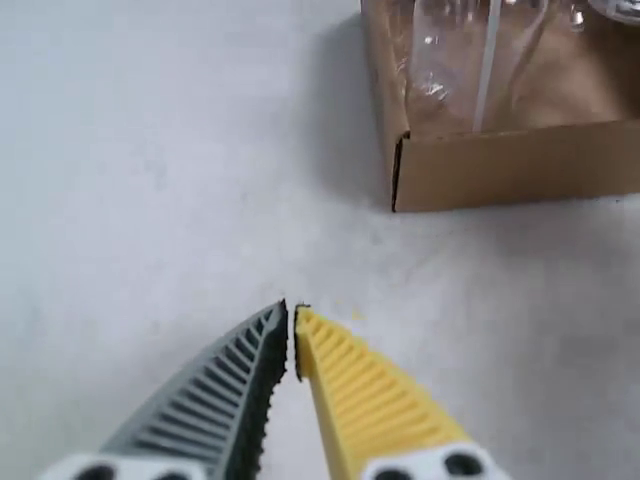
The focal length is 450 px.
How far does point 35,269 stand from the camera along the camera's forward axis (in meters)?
0.20

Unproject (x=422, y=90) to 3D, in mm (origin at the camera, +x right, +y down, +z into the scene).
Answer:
(52, -78, 234)

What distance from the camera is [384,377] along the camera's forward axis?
0.10 m

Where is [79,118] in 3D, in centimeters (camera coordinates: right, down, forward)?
(-13.5, -6.9, 25.3)

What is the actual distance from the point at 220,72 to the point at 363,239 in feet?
0.46

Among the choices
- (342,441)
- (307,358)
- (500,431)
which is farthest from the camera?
(500,431)

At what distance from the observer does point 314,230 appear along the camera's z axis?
0.677 ft

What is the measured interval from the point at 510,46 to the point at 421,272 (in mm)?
148

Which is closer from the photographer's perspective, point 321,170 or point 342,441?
point 342,441

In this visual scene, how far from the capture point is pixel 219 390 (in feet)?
0.31

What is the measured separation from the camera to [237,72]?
26.3 cm

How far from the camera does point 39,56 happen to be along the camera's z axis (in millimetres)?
284

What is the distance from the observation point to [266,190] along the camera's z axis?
0.720ft

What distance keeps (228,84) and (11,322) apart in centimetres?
16.1

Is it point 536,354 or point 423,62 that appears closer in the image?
point 536,354

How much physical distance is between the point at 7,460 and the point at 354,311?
14.0cm

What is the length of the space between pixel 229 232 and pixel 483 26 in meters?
0.18

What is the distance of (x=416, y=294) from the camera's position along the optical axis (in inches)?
7.36

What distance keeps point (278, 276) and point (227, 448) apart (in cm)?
11.8

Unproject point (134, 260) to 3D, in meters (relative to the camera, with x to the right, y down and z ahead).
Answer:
(-0.084, 0.009, 0.205)

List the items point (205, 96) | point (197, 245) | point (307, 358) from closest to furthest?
point (307, 358) < point (197, 245) < point (205, 96)

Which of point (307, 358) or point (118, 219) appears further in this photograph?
point (118, 219)

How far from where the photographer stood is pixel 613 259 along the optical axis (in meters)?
0.19
